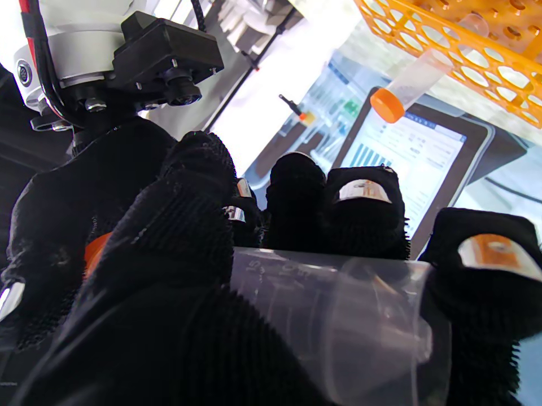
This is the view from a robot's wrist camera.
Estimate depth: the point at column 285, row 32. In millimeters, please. 1310 mm
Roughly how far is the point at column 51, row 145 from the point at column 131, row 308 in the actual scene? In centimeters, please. 417.2 cm
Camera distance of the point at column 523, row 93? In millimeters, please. 224 mm
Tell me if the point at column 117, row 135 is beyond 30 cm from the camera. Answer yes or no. no
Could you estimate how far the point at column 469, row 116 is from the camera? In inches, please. 26.3 in
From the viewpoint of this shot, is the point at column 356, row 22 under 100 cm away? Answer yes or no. yes
